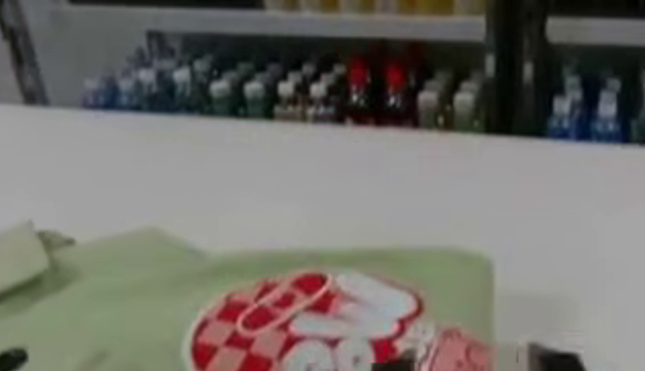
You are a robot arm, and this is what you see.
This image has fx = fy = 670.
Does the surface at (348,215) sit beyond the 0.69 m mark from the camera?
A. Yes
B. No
B.
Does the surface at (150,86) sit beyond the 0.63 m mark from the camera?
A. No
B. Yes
B.
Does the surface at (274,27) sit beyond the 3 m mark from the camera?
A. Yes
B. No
B.
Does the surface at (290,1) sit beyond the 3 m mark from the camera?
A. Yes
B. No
B.
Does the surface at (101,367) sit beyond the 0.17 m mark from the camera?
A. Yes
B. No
A.
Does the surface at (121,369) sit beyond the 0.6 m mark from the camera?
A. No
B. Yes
A.
